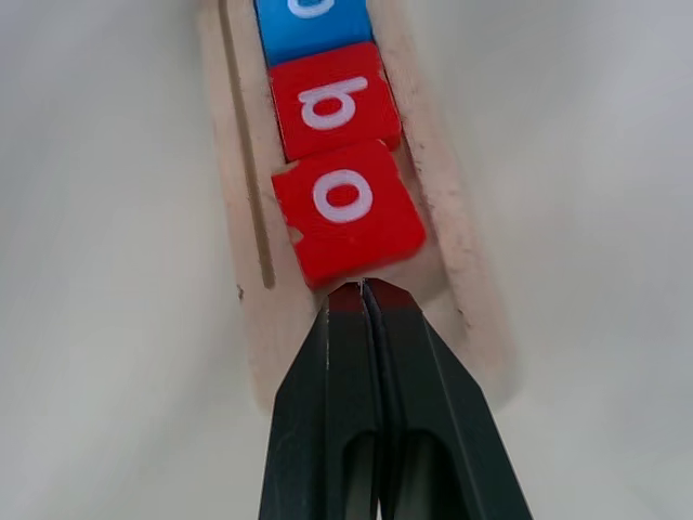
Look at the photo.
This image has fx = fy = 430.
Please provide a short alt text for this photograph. A dark robotic gripper is positioned near red and blue lettered tiles in a wooden tray.
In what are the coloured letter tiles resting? In a wooden tray
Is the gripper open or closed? It is closed.
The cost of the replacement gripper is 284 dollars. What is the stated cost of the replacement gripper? 284 dollars
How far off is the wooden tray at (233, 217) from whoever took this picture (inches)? 4.6
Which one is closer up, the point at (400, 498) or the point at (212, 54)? point at (400, 498)
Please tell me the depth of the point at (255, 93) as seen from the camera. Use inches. 4.9
